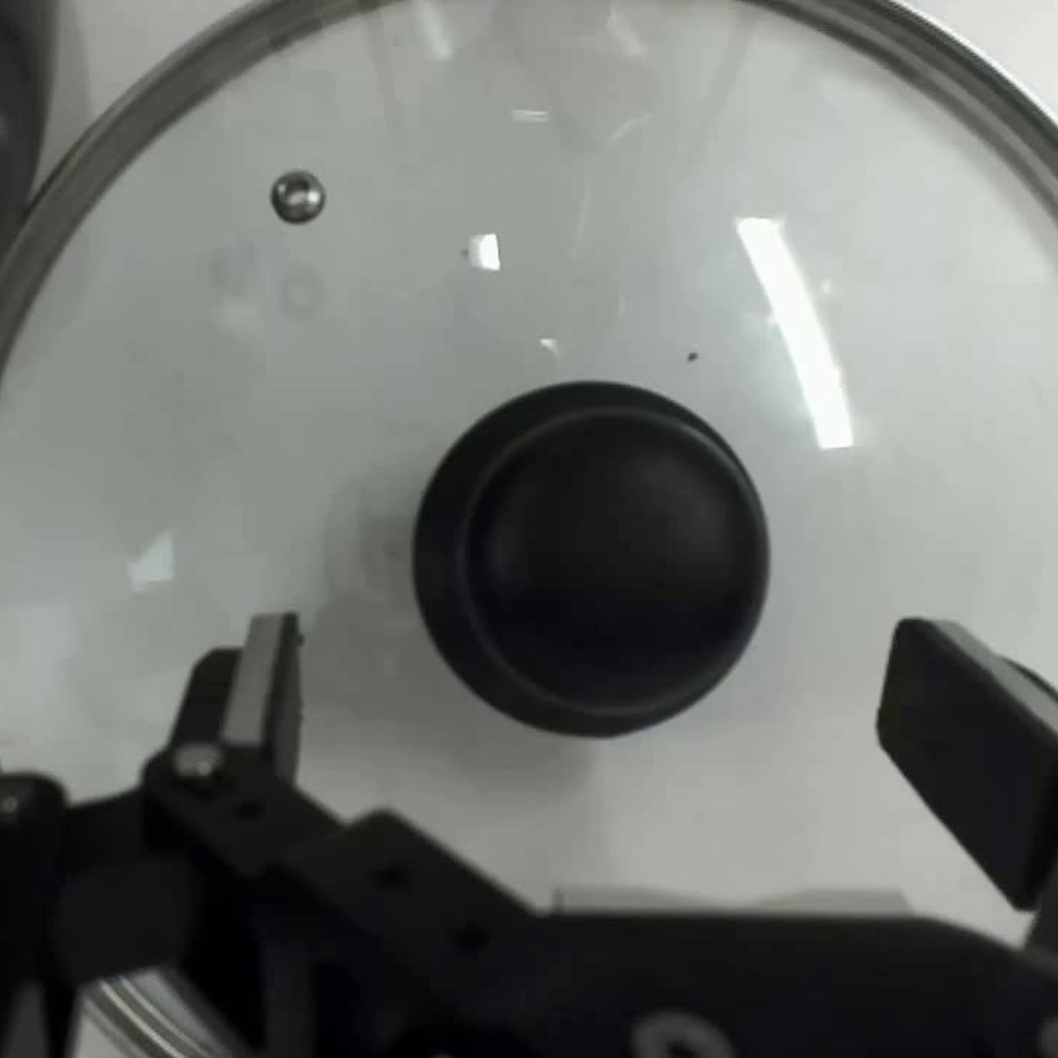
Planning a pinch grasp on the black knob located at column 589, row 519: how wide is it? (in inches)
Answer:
2.1 inches
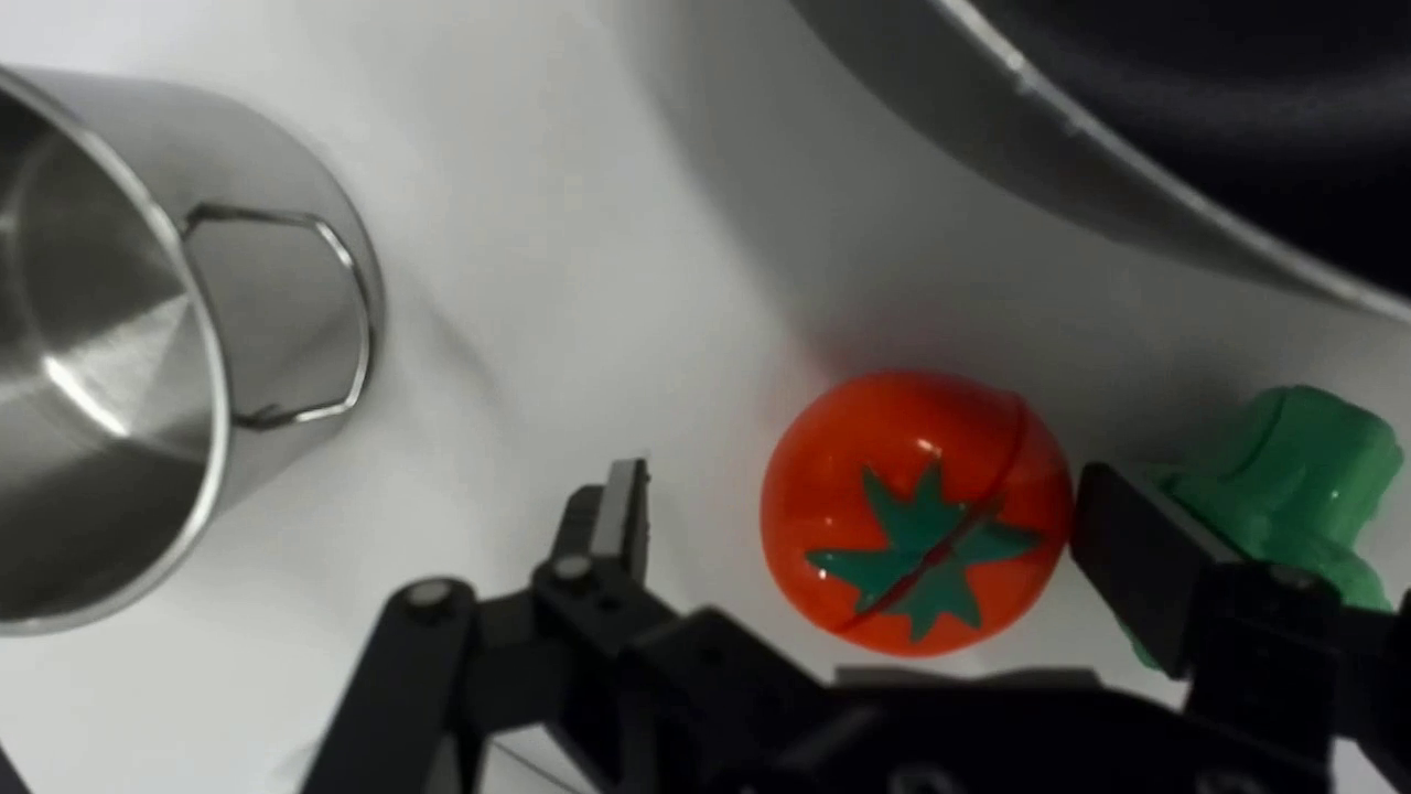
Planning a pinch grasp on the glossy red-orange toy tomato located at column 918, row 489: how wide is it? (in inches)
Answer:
2.2 inches
